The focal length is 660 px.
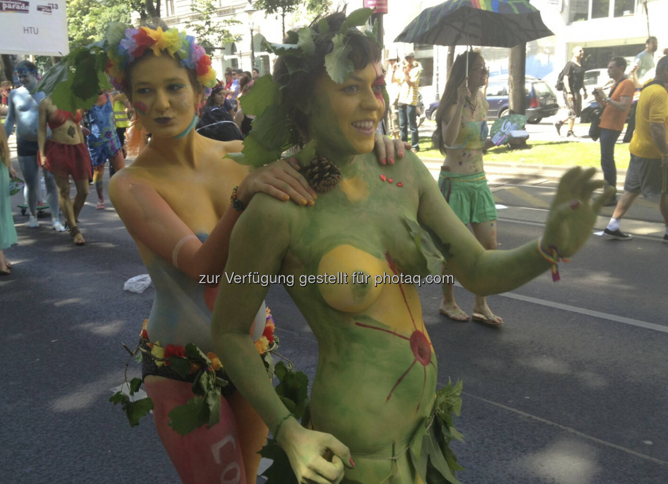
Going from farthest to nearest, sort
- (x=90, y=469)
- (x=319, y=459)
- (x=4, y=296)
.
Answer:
(x=4, y=296) > (x=90, y=469) > (x=319, y=459)

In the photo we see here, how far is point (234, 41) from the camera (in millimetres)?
31828

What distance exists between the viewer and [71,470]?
3.38m

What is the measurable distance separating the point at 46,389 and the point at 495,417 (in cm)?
286

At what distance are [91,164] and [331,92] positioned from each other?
7793 millimetres

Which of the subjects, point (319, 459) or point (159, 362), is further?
point (159, 362)

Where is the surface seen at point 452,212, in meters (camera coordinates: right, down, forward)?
(0.34, -0.08, 1.91)

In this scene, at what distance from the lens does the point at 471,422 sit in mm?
3695

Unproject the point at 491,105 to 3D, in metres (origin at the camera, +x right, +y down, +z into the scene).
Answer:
(5.01, -4.33, 20.95)

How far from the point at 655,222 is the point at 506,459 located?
6240mm

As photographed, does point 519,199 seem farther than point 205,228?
Yes

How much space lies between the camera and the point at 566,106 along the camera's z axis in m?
17.8

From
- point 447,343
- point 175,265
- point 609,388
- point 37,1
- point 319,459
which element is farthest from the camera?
point 37,1

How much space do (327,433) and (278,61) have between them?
940 mm

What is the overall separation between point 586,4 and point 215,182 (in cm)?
2919

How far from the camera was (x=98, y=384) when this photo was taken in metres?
4.36

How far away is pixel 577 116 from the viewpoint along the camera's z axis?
17.7 meters

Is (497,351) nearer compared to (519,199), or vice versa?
(497,351)

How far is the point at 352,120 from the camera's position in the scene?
64.3 inches

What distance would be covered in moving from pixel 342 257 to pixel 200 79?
1.07 m

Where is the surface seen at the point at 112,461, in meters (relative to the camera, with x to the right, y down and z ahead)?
(-1.16, 1.15, 3.45)

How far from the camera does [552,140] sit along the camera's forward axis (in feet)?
48.8

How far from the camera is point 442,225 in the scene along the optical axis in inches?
72.4
